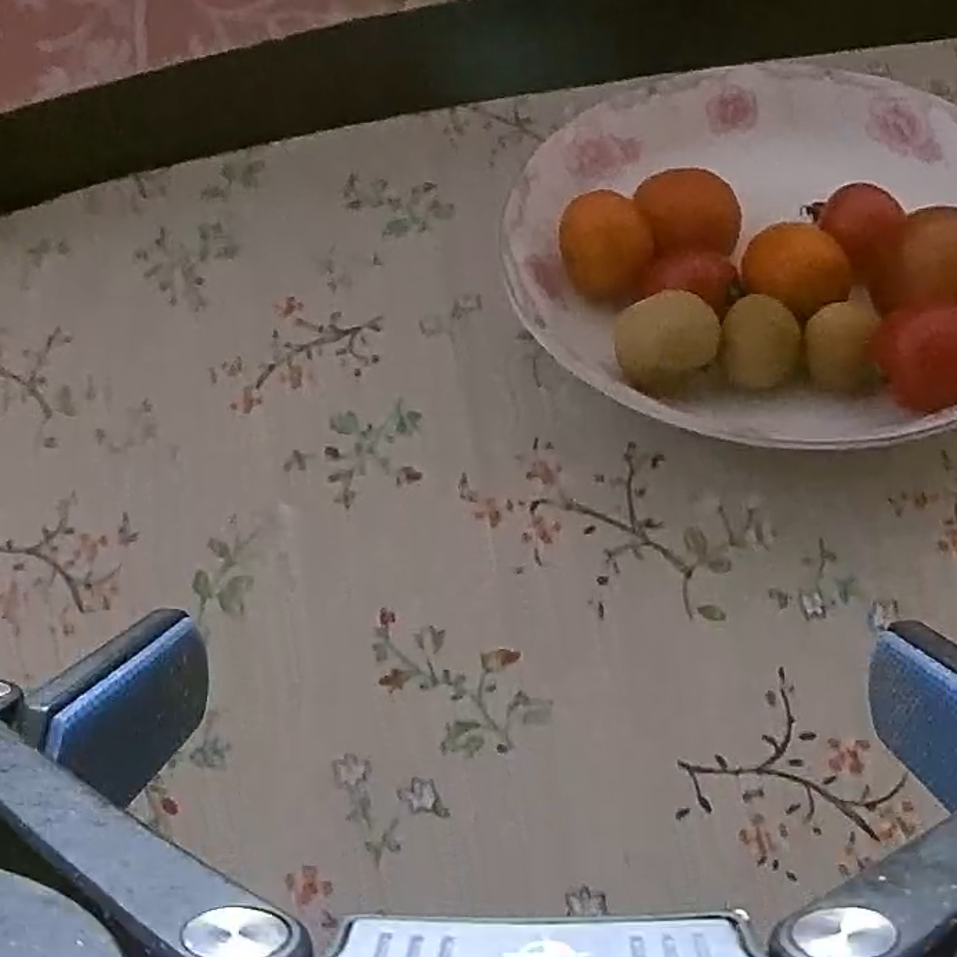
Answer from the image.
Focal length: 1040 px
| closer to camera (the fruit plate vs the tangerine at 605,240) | The tangerine. |
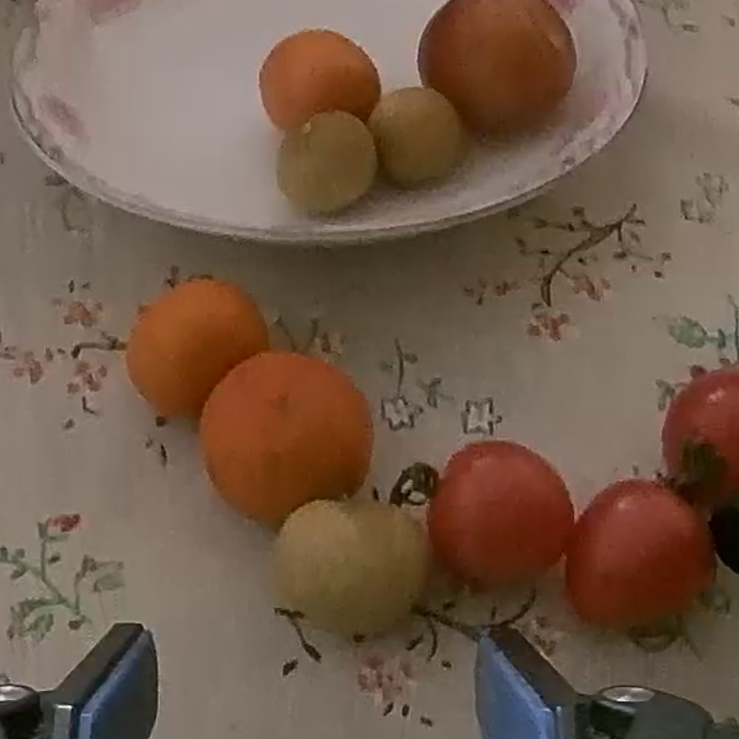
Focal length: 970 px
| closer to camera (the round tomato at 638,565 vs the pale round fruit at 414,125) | The round tomato. |
